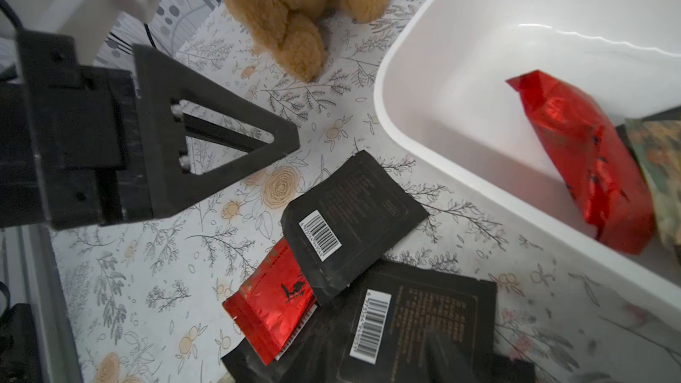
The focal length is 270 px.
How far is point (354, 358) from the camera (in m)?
0.15
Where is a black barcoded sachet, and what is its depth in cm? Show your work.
Pixel: (351, 217)
Edge pixels: (297, 262), (393, 179)
Size in pixels = √((393 - 297)² + (262 - 179)²) = 127 px
Physical size ≈ 8.7 cm
Distance from the camera = focal length × physical size / size in pixels = 270 × 8.7 / 127 = 18.5 cm
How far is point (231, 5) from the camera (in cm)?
23.2
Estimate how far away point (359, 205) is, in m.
0.19
